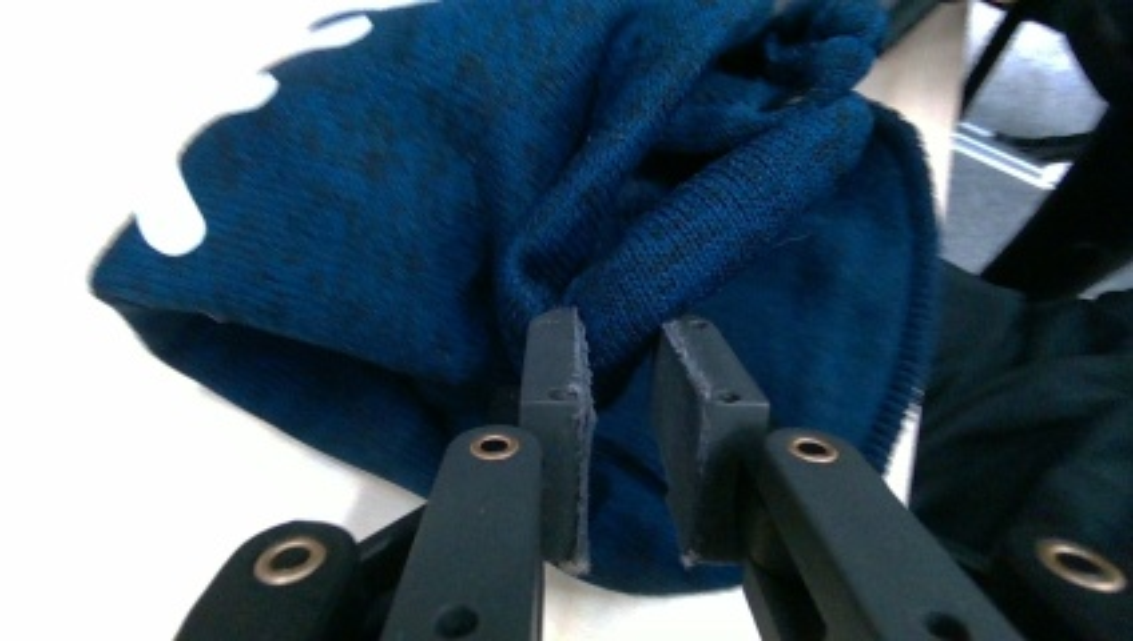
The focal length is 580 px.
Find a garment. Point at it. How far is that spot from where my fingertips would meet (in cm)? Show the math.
Where the fingertips would meet: pixel (616, 359), depth ≈ 11.4 cm
Garment: pixel (623, 158), depth ≈ 12.1 cm
Ahead = object depth - fingertip depth = 12.1 - 11.4 = 0.7 cm
Right of the fingertips ≈ 0.2 cm
Down from the fingertips ≈ -4.1 cm
Straight-line distance = sqrt(ahead^2 + right^2 + down^2) = sqrt(0.7^2 + 0.2^2 + (-4.1)^2) = 4.2 cm
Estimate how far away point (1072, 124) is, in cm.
125.3
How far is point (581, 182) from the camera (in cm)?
11.6
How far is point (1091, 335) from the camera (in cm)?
28.9
